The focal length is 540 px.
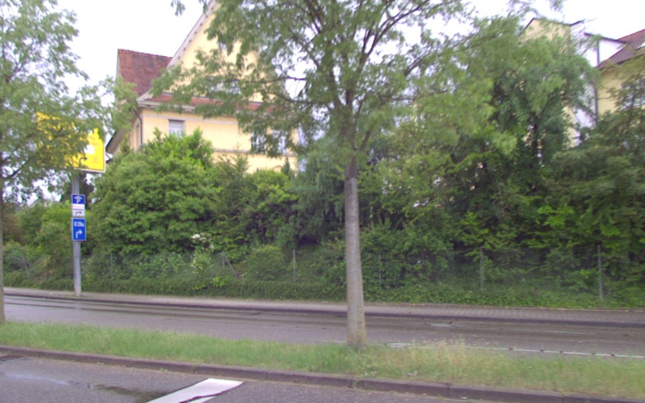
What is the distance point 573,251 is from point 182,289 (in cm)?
1339

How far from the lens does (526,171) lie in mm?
16866

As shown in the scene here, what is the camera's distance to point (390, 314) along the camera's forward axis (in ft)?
54.0

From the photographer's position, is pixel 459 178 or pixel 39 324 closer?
pixel 39 324

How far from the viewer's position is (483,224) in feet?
56.1

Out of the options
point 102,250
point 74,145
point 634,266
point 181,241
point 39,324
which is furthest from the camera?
point 102,250

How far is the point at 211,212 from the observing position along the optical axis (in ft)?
75.9

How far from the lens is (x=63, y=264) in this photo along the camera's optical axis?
2540 cm

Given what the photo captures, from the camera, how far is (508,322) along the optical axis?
1447 centimetres

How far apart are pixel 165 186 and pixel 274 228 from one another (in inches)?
209

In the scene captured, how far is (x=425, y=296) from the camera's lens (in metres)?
16.6

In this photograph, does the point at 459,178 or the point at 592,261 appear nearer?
the point at 592,261

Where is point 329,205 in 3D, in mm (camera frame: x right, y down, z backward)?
(199, 152, -18544)

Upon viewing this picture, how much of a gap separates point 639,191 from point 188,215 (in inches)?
627

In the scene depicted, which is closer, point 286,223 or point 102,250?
point 286,223

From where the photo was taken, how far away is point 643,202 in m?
15.4

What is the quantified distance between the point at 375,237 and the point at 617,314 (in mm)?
7862

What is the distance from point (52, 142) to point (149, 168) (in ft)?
42.3

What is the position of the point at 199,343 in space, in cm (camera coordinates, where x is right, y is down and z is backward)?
(-249, 277, -1056)

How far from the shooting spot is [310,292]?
724 inches

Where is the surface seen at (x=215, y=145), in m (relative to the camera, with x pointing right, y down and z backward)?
(-6.94, -3.51, -34.63)

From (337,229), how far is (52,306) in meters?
12.2

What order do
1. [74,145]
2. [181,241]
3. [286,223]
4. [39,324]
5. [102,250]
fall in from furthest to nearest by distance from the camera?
[102,250]
[181,241]
[286,223]
[39,324]
[74,145]
